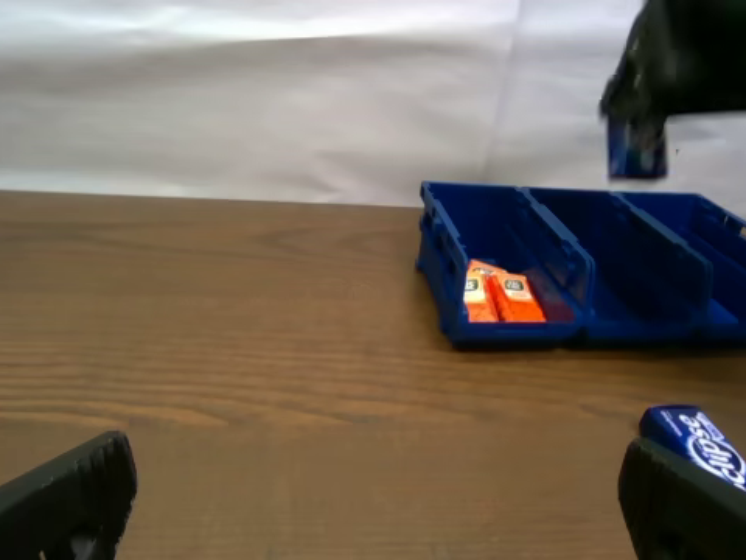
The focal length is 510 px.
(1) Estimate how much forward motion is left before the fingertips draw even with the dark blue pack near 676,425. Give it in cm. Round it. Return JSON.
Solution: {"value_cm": 18}
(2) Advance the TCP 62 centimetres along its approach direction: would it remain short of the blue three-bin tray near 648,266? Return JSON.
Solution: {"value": false}
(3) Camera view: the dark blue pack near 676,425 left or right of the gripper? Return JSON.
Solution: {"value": "right"}
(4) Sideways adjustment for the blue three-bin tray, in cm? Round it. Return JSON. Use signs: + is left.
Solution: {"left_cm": -22}
